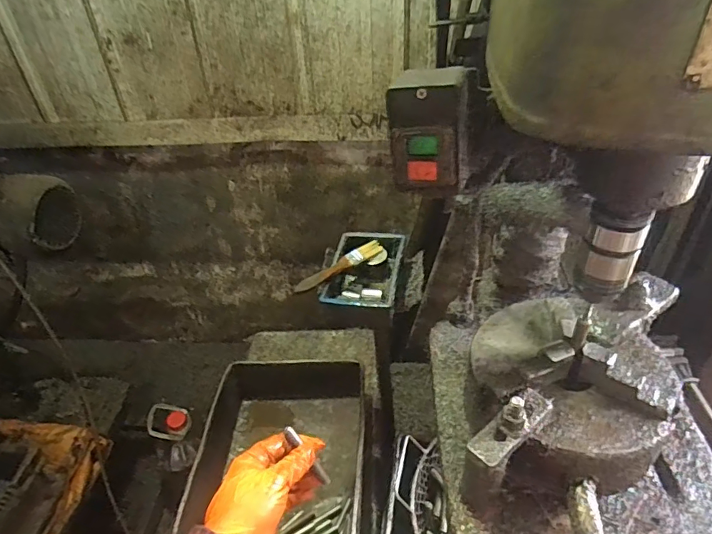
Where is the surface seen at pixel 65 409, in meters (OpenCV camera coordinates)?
(-0.781, 0.382, 1.261)

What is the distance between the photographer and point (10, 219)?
961mm

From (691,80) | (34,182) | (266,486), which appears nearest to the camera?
(691,80)

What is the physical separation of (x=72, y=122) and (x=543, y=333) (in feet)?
4.296

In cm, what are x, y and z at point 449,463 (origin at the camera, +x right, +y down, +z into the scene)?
(9.8, 20.7, 50.9)

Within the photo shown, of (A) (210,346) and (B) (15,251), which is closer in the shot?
(B) (15,251)

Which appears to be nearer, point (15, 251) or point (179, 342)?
point (15, 251)

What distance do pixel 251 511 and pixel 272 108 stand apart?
1.052 meters

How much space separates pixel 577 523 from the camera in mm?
417

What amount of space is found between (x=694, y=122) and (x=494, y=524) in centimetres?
38.0

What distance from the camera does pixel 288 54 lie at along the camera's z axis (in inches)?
45.68

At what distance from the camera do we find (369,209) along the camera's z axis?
4.820 feet

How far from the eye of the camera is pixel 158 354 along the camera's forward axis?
2025 millimetres

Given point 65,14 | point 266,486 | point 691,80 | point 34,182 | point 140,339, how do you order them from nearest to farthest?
1. point 691,80
2. point 266,486
3. point 34,182
4. point 65,14
5. point 140,339

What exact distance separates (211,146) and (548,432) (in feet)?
4.160

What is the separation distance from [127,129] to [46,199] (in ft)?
1.306

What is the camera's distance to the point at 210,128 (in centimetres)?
130.1

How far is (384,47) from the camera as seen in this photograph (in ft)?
3.773

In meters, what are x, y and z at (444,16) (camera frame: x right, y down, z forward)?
(0.108, -0.312, 0.603)

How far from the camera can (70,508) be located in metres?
1.023

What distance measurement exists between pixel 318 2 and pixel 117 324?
1508 mm

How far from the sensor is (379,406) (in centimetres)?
100.5

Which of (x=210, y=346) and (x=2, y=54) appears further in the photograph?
(x=210, y=346)
